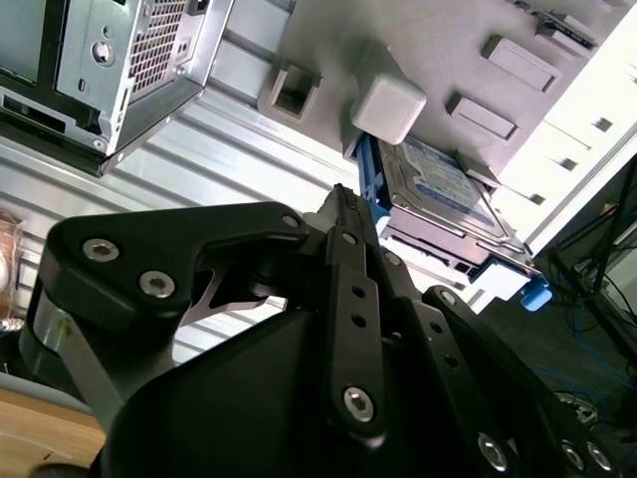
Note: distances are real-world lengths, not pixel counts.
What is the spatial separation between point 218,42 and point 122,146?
14.5cm

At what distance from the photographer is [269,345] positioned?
0.08m

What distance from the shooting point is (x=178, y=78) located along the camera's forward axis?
293 millimetres

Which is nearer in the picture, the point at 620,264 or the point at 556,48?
the point at 556,48

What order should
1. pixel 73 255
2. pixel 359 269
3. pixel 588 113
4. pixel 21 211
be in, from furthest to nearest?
1. pixel 21 211
2. pixel 588 113
3. pixel 359 269
4. pixel 73 255

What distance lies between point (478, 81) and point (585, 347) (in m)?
1.67

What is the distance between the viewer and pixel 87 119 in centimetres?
17.5

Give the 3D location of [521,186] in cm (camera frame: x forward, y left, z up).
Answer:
(36.2, -18.8, 4.6)

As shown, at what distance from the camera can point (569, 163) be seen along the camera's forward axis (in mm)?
349

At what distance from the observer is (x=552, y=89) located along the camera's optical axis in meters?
0.30

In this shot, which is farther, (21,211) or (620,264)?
(620,264)

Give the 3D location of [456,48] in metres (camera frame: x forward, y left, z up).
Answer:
(0.295, -0.105, 0.142)

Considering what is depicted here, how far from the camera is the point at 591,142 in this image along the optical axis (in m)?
0.34

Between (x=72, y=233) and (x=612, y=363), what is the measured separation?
2.06 m

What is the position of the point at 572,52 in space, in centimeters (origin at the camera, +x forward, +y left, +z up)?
(28.1, -18.5, 13.3)

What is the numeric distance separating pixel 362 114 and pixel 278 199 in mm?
200

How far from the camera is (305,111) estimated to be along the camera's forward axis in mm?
290

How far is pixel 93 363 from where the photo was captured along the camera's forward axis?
0.07 m

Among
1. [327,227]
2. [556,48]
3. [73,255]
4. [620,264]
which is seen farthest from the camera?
[620,264]

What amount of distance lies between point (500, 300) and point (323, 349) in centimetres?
155.3

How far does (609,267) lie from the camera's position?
1220 mm

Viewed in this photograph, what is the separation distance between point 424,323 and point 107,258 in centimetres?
7.0

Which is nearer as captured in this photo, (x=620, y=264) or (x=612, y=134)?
(x=612, y=134)
